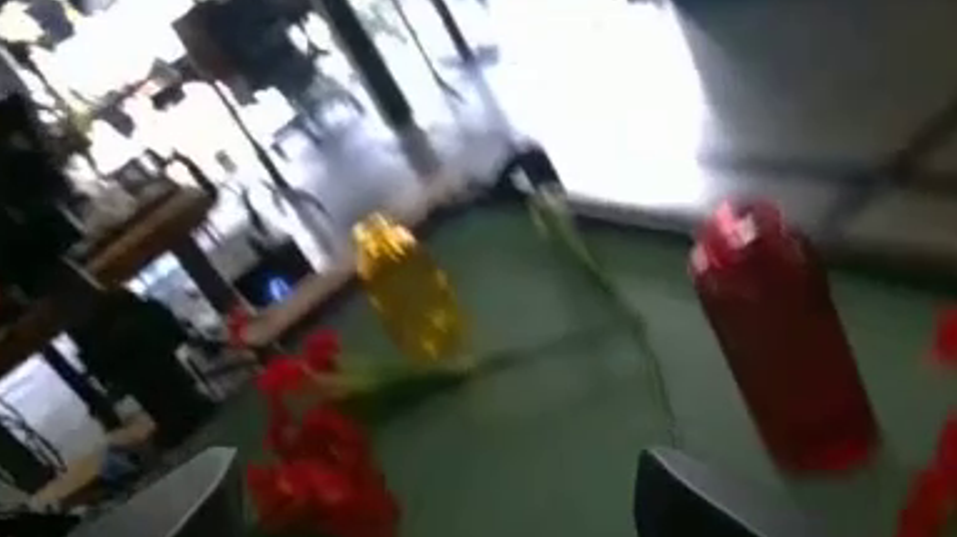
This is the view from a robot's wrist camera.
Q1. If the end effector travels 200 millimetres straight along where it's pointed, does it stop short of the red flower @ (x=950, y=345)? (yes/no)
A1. Yes

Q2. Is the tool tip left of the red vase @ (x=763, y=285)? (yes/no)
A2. Yes

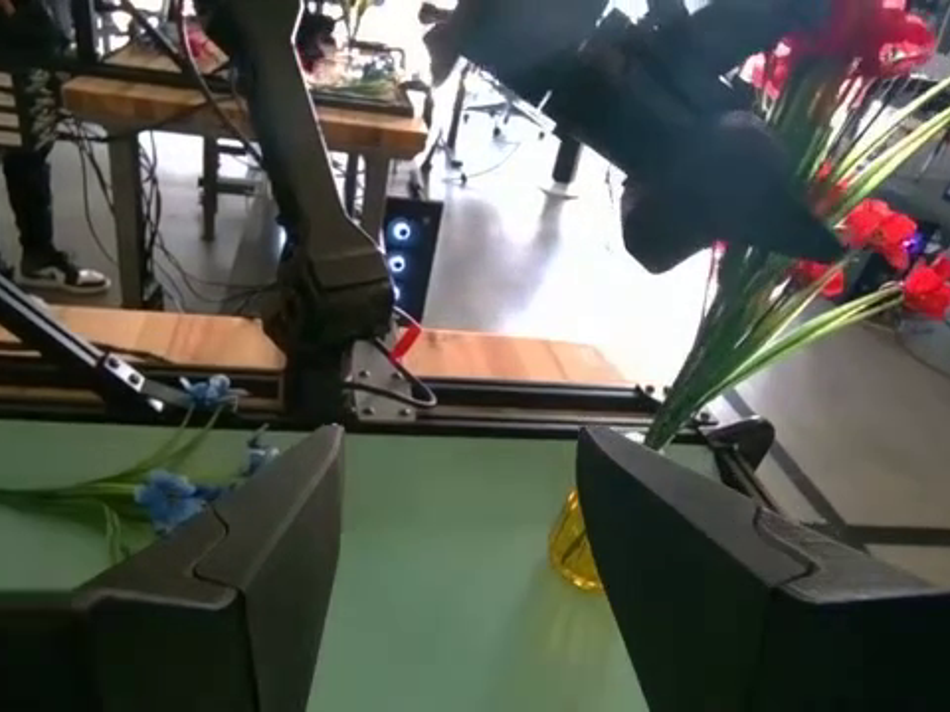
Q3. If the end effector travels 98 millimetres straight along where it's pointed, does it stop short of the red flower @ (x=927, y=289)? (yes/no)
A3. Yes

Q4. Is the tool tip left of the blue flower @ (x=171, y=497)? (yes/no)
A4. No

